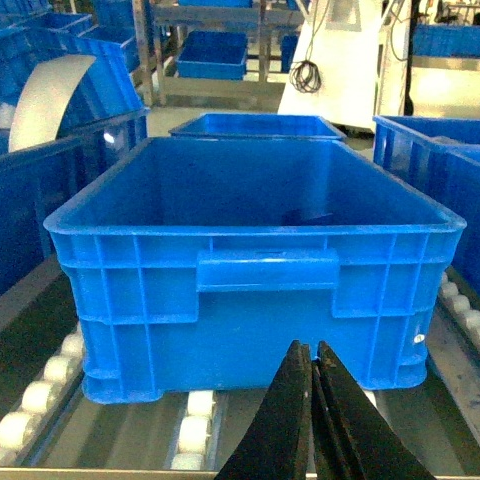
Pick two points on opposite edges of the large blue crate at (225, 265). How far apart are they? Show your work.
Actual span ~ 29.6 cm
Edge pixels: (67, 274), (452, 253)
Apparent span = sqrt((452 - 67)**2 + (274 - 253)**2) = 386 px
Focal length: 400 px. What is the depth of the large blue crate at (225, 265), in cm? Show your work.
Distance from the camera = focal length * actual span / apparent span = 400 * 29.6 / 386 = 30.7 cm
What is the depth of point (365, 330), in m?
0.34
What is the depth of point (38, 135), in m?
0.61
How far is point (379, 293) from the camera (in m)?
0.33
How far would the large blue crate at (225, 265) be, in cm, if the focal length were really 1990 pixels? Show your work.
Distance from the camera = focal length * actual span / apparent span = 1990 * 29.6 / 386 = 152.6 cm
